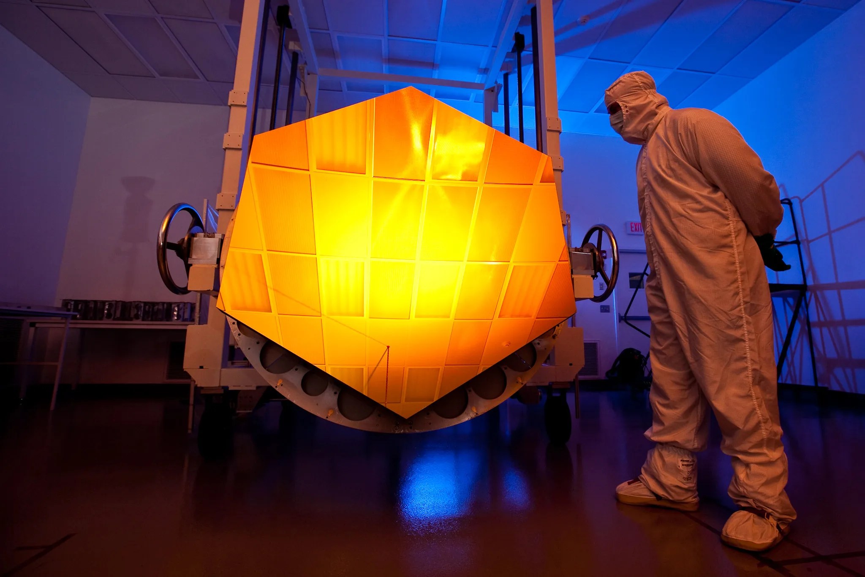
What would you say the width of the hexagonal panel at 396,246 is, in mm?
The hexagonal panel at 396,246: about 1282 mm.

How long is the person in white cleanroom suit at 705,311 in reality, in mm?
close to 1639 mm

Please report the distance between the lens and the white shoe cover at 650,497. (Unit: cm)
Around 177.3 cm.

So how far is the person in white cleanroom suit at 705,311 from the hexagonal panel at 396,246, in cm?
approx 109.0 cm

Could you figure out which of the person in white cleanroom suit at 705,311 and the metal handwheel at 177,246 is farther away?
The metal handwheel is farther.

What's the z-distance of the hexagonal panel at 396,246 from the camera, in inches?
Maybe 74.5 in.

